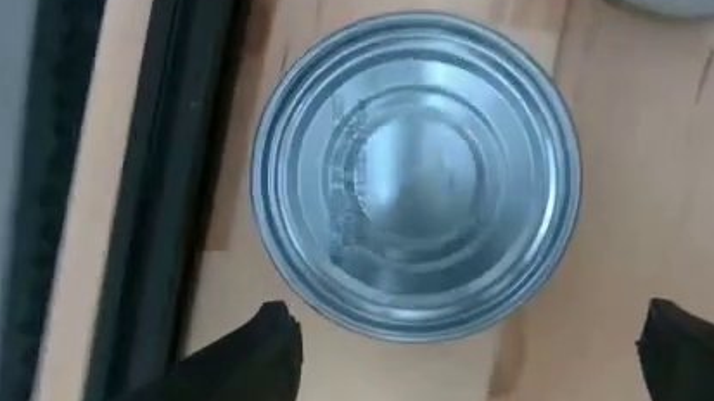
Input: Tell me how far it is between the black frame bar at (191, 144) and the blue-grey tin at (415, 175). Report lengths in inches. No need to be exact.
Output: 3
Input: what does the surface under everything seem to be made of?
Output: light-coloured wood
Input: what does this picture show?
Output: it's a top-down view of a round metal can on a tabletop, with black gripper fingers at the lower edges.
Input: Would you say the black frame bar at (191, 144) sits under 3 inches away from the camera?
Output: no
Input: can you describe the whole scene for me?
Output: a round silver can is seen from above on a light wooden surface, with ring-shaped ridges and some faint printed marks on its end. a long black bar runs along the left side, and part of a greyish object peeks in at the top right. two dark gripper fingers show near the bottom.
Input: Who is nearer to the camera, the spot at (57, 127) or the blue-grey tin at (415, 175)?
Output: blue-grey tin at (415, 175)
